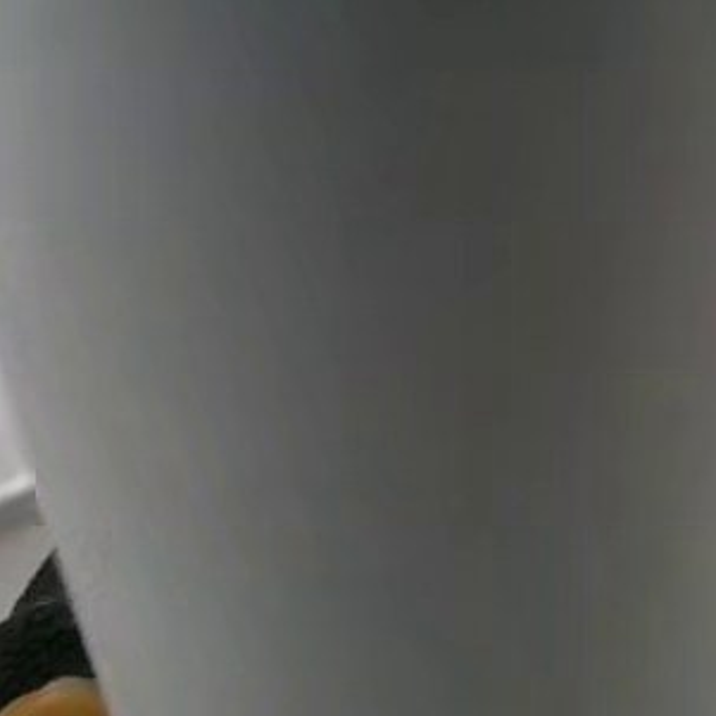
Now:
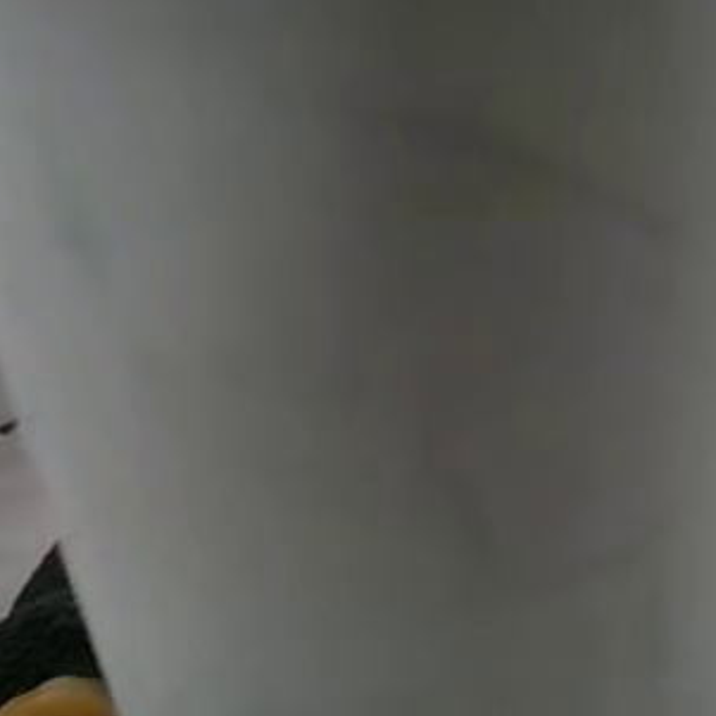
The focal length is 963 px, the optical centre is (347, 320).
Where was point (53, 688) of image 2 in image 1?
on the gripper
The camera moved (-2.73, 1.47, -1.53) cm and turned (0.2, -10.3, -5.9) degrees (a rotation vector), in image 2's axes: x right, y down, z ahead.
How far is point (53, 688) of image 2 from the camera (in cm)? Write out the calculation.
In image 1: it moves with the camera, so can't triangulate
Depth ≈ 6.3 cm
